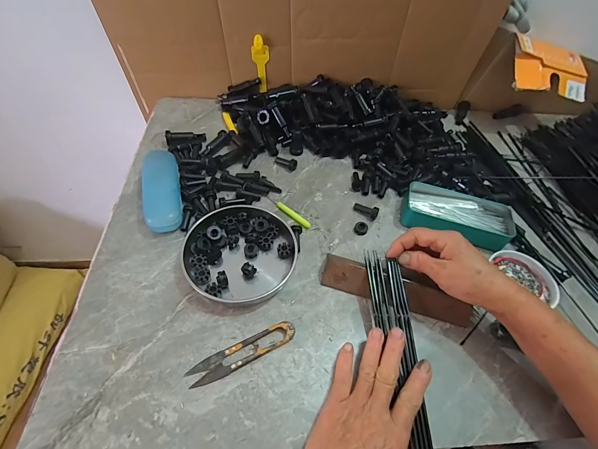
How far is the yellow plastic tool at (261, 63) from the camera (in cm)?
58.4
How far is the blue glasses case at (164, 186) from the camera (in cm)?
44.5
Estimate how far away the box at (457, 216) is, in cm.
46.1
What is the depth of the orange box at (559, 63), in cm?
58.7
